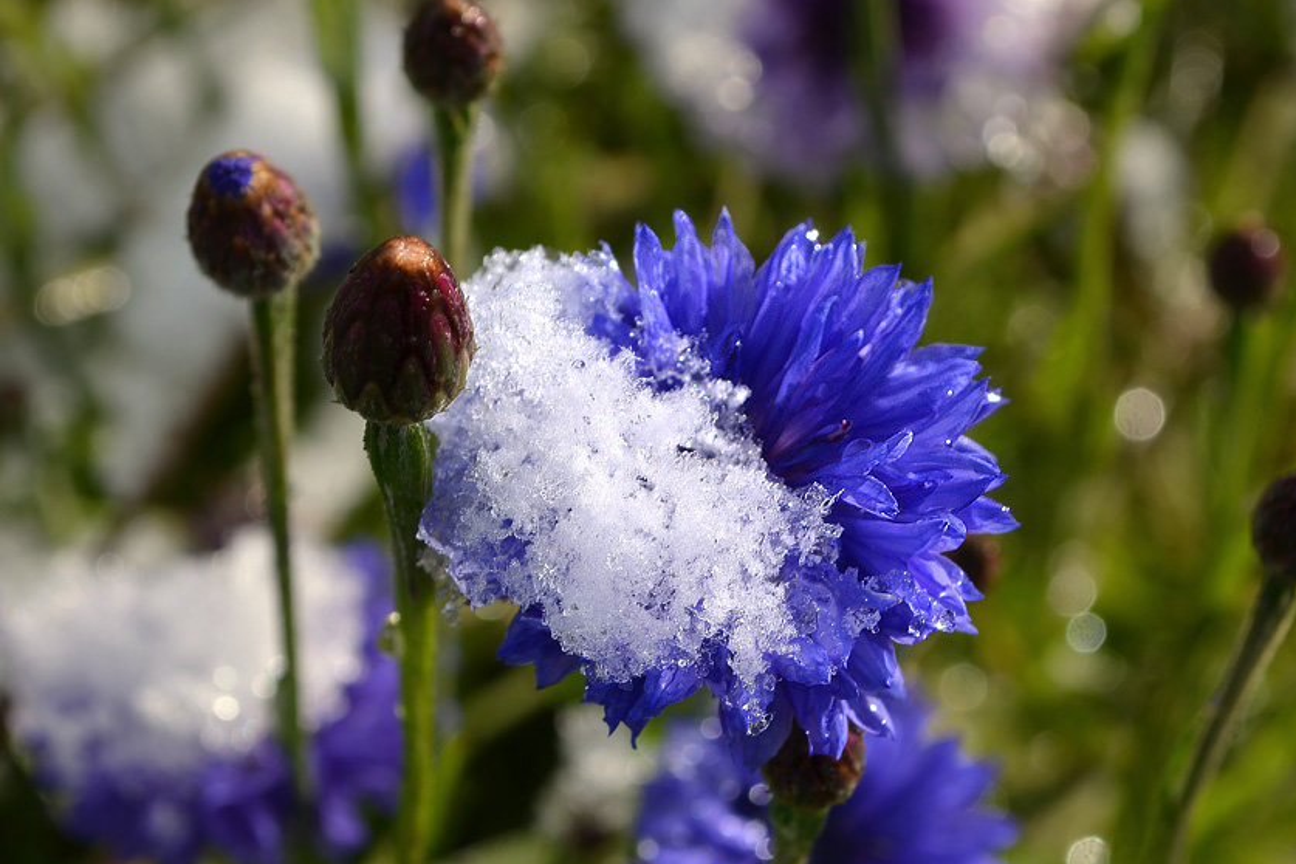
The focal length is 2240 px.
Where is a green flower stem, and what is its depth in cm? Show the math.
Location: (273, 474)
Opposite edges: (268, 299), (302, 821)
Apparent size = √((302 − 268)² + (821 − 299)²) = 523 px
Real size ≈ 3.8 cm
Distance from the camera = focal length × real size / apparent size = 2240 × 3.8 / 523 = 16.3 cm
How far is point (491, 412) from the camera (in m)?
0.145
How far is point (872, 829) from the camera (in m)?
0.195
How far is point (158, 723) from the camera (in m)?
0.207
